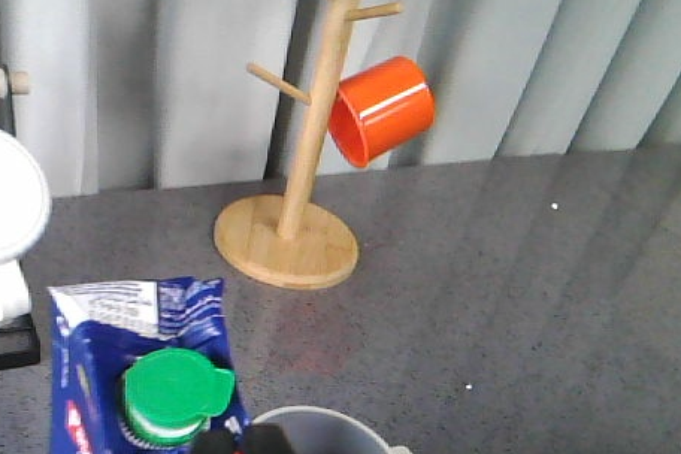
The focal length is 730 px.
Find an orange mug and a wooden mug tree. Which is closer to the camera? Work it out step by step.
Orange mug: pixel (383, 106), depth ≈ 57.4 cm
Wooden mug tree: pixel (283, 241), depth ≈ 64.6 cm
Comparison: 57.4 < 64.6
Answer: orange mug
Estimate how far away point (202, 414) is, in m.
0.228
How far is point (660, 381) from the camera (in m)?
0.582
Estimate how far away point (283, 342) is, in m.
0.556
